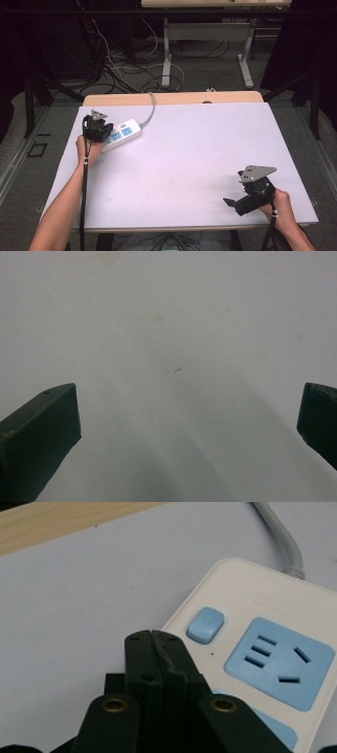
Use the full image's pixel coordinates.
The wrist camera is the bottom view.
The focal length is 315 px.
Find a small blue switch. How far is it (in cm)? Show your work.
Pixel: (204, 625)
Endpoints: (193, 617), (216, 632)
Size in pixels = sqrt((216 - 193)**2 + (632 - 617)**2) = 27 px
True size ~ 1.2 cm
Depth = focal length * true size / size in pixels = 315 * 1.2 / 27 = 14.0 cm
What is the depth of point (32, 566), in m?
0.214
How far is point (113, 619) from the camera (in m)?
0.181
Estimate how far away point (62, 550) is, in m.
0.220
